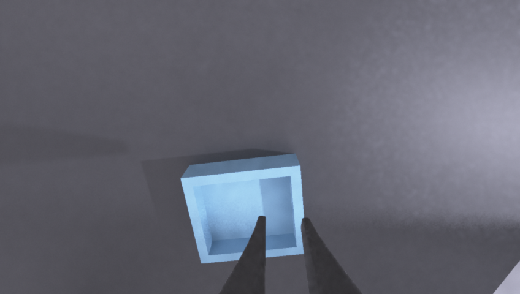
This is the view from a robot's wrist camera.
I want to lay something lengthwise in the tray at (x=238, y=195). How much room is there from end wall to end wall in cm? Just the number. 6.0
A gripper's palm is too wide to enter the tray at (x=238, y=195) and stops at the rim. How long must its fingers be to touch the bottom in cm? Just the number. 1.5
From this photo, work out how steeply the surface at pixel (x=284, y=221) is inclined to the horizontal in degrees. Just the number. 0
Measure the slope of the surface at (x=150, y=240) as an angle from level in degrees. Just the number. 0
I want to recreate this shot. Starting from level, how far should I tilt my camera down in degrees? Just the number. 71
